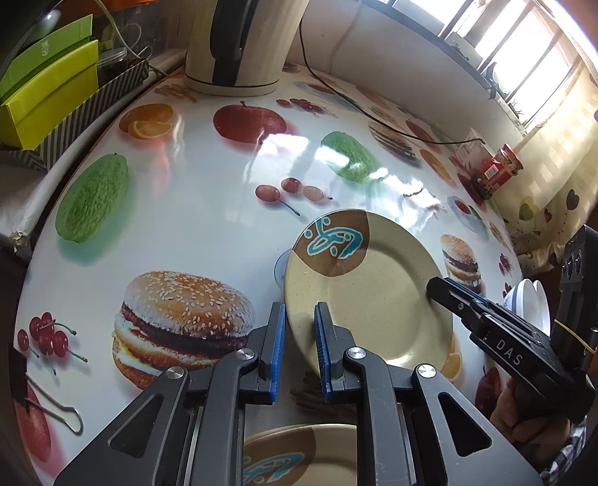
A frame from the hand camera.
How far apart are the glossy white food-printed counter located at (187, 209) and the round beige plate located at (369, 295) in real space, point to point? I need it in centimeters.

14.9

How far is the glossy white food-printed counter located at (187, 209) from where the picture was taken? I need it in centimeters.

15.6

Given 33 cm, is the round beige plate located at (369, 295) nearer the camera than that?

yep

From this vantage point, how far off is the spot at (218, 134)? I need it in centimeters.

19.8

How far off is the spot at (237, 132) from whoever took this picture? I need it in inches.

8.2

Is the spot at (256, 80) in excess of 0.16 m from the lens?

yep

